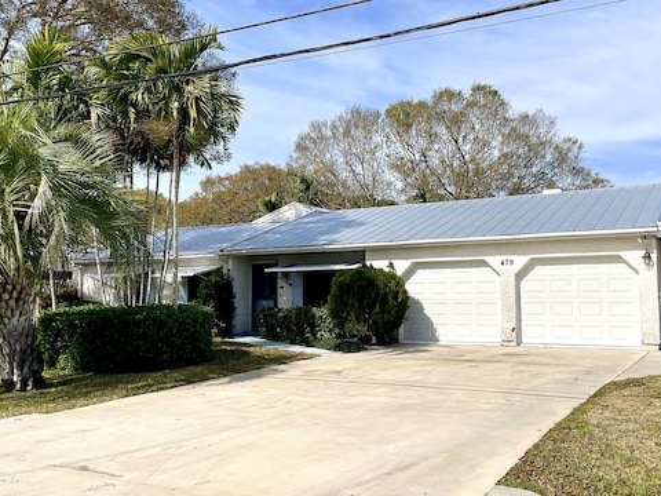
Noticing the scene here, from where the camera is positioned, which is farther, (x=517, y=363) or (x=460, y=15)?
(x=517, y=363)

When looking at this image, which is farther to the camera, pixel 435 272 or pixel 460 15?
pixel 435 272

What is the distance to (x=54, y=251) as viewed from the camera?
9.34 metres

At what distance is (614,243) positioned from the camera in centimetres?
1470

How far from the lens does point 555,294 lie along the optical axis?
1549 centimetres

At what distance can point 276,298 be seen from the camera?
20929 millimetres

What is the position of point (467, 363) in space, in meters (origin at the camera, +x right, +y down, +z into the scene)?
(2.78, 2.33, 12.79)

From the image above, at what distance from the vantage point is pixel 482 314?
16.4m

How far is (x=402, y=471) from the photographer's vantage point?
5.43 m

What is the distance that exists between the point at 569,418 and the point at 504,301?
29.6ft

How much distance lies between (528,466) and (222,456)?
2829 mm

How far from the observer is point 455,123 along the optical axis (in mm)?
35353

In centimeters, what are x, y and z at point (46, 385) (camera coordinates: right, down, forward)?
(-490, 236, 1114)

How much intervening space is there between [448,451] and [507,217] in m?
12.7

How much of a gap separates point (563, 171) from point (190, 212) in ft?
91.1

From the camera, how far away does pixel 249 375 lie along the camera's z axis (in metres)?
11.8

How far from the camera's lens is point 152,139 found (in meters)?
15.4

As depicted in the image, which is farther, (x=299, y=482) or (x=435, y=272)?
(x=435, y=272)

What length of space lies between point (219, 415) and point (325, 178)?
104 ft

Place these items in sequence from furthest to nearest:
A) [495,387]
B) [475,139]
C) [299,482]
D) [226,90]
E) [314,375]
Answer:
[475,139], [226,90], [314,375], [495,387], [299,482]

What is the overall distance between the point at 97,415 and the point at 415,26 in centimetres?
657

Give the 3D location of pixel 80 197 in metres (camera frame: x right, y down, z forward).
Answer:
(-3.90, -0.79, 10.08)

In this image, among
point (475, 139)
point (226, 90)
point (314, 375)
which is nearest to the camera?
point (314, 375)
